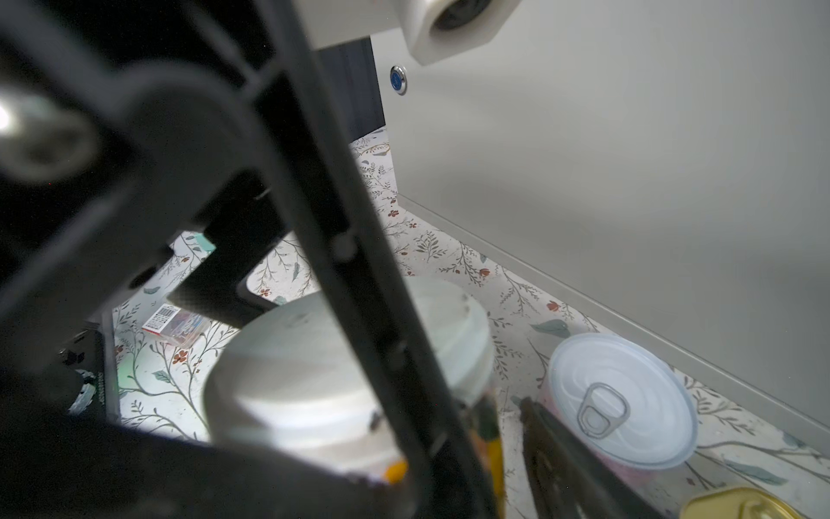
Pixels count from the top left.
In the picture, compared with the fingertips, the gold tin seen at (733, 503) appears lower.
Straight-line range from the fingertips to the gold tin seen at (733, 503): 0.185 metres.
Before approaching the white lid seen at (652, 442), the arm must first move 0.137 metres right and 0.068 metres down.
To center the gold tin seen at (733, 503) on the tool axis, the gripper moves 0.166 metres right and 0.080 metres down.
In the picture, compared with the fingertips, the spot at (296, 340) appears higher.
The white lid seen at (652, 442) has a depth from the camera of 0.156 metres.
